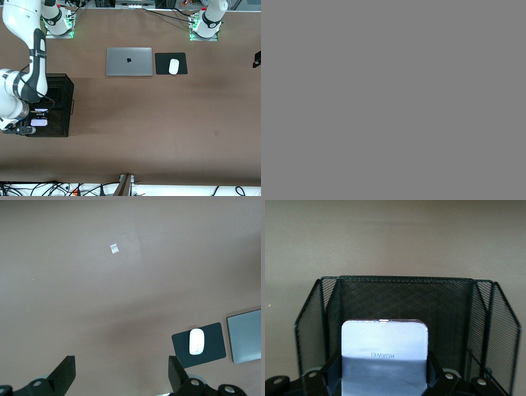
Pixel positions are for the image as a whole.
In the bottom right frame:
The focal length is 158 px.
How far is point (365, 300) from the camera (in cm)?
28.8
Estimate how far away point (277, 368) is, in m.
0.31
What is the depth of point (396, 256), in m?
0.28
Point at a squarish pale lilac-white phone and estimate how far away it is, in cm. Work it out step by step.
Position in the image: (384, 339)
Edges: (341, 357), (426, 357)
Apparent size = 426 − 341 = 85 px
Physical size ≈ 7.3 cm
Depth = focal length × physical size ÷ apparent size = 158 × 7.3 ÷ 85 = 13.6 cm
